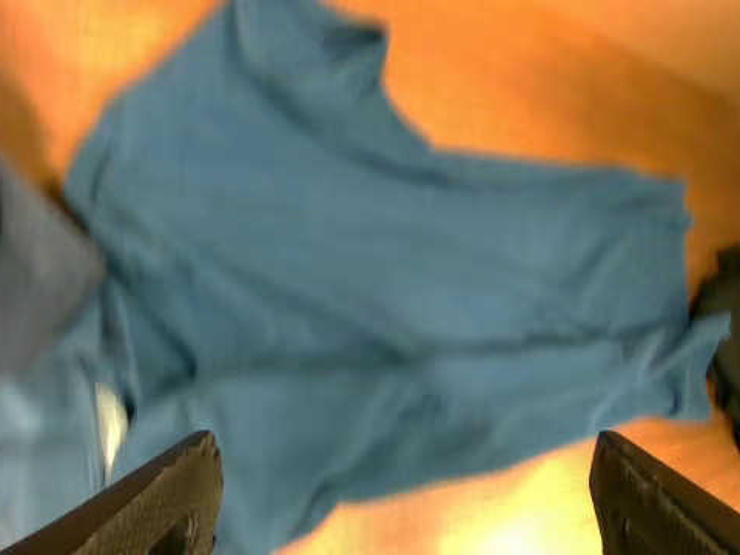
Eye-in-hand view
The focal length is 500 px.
| the shirt located at [378, 278] forward offset from the fingertips along the approach axis | 279 mm |
| the shirt located at [378, 278] offset left or right of the fingertips | left by 25 mm |
